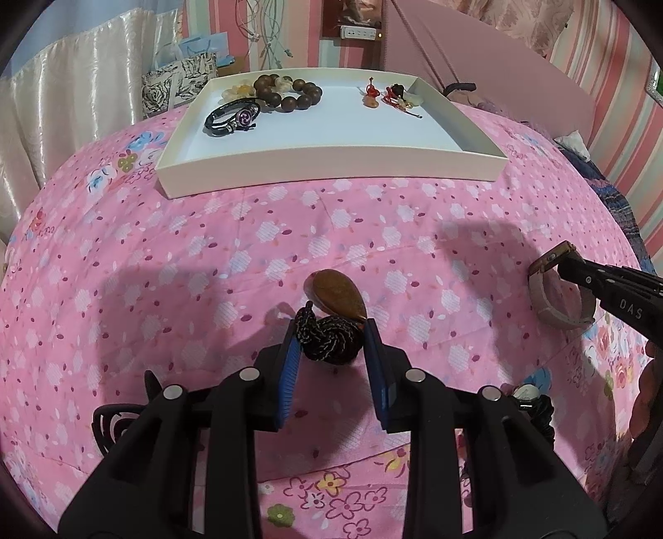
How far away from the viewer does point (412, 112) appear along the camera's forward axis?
29.7cm

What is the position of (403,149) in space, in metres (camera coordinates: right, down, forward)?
(0.058, -0.092, 0.185)

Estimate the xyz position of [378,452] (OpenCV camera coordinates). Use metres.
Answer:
(0.024, 0.093, 0.100)

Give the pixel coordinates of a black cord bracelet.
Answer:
(232, 118)

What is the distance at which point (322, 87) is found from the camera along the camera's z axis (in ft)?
1.049

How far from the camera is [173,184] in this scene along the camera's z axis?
17.0 cm

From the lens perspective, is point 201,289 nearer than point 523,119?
Yes

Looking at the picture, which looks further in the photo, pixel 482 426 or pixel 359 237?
pixel 359 237

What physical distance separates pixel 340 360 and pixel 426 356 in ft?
0.165

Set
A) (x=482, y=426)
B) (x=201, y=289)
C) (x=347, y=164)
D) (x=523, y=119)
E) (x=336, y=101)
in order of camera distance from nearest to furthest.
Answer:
(x=482, y=426) → (x=201, y=289) → (x=347, y=164) → (x=336, y=101) → (x=523, y=119)

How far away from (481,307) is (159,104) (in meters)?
0.795

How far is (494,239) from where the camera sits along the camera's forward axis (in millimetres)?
183

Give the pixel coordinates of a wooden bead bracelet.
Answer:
(290,91)

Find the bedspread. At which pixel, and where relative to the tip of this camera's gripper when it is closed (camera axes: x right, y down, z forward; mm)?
[207, 249], offset (-83, -45, 29)

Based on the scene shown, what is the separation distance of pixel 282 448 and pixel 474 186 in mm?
265

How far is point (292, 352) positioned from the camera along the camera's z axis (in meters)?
0.097

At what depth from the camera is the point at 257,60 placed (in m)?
0.769

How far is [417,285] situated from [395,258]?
2.3 centimetres

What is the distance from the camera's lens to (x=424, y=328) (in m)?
0.139

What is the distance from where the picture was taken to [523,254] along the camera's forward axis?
177mm
